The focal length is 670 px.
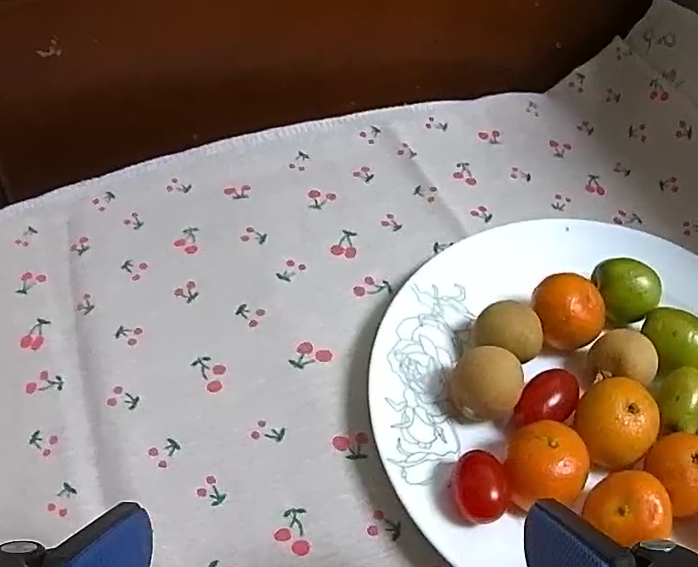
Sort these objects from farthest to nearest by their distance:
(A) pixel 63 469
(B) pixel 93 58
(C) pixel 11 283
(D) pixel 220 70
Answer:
1. (D) pixel 220 70
2. (B) pixel 93 58
3. (C) pixel 11 283
4. (A) pixel 63 469

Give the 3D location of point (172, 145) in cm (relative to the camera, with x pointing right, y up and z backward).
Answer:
(-11.3, 9.0, -41.4)

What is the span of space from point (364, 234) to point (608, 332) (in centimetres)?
12.7

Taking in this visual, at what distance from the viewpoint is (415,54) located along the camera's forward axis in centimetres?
40.3

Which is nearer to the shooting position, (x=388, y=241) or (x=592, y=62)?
(x=388, y=241)

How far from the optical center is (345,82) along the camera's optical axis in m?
0.409

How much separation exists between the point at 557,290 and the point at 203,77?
0.805ft

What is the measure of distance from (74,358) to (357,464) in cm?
13.4

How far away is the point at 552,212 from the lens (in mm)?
347

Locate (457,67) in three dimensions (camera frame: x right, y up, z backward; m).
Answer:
(0.070, 0.142, -0.415)

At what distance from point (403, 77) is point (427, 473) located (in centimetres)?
27.2

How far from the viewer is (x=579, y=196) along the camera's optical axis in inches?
14.13

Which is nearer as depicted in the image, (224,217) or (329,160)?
(224,217)

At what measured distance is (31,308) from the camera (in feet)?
0.969

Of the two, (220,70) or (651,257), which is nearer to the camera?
(651,257)

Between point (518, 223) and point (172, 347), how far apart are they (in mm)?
185

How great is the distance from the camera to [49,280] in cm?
30.7

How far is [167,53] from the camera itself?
14.38 inches

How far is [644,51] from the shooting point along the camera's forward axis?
0.385m

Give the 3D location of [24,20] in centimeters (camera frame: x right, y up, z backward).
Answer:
(-18.1, 15.3, -32.5)

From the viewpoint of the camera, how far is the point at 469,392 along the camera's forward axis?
0.240 meters

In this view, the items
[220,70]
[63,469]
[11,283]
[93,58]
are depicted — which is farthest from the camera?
[220,70]

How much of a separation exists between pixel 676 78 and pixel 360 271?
236mm
